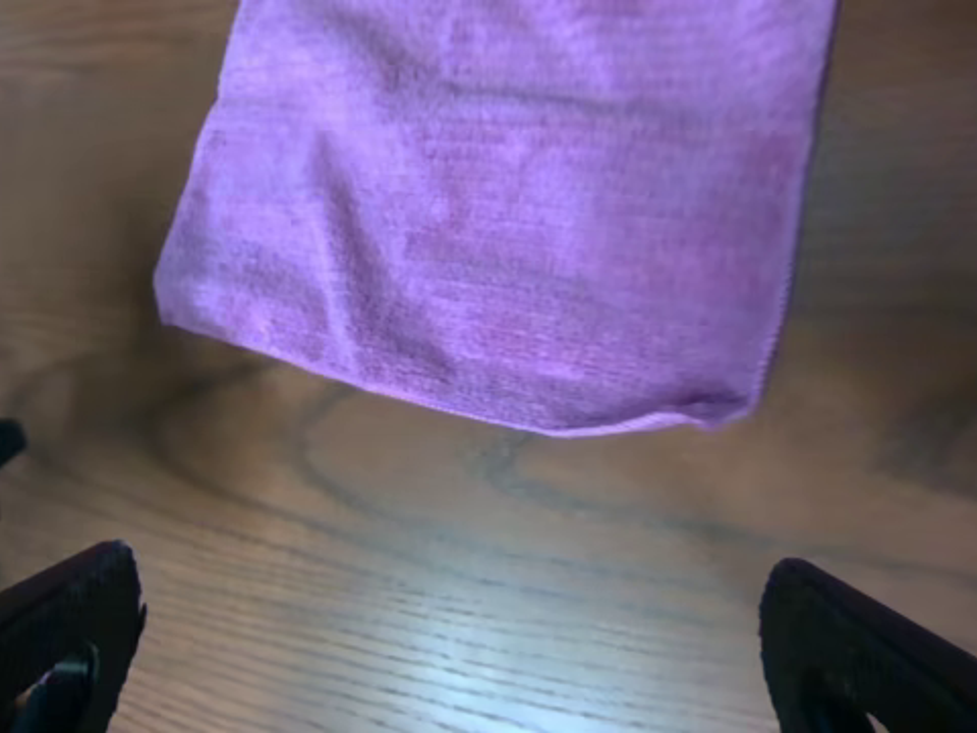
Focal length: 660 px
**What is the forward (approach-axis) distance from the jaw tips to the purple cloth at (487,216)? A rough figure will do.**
8 inches.

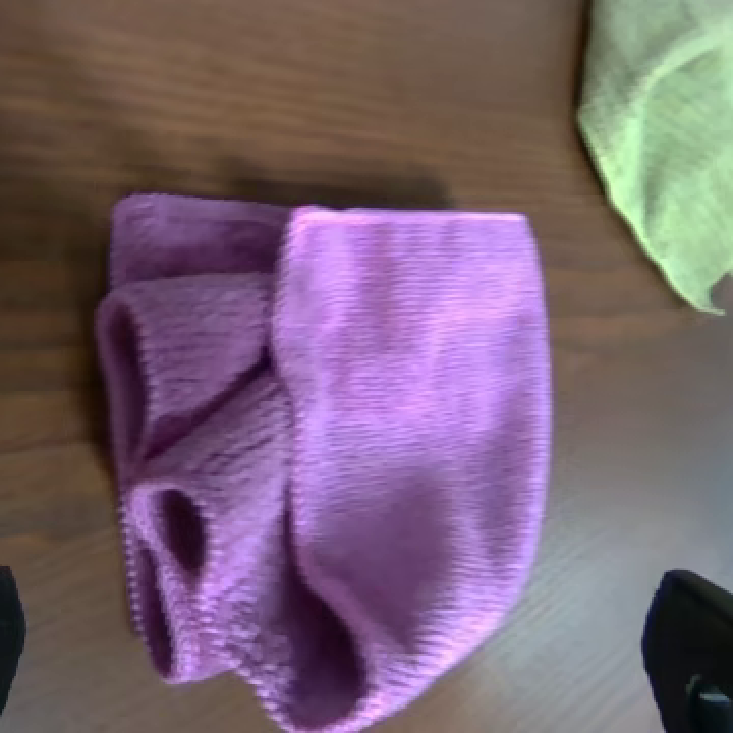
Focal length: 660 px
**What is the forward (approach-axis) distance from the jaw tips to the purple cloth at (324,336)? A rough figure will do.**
4 inches.

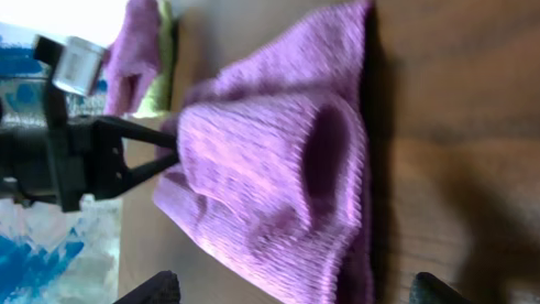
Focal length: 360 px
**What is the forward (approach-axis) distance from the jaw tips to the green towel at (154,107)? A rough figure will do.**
14 inches.

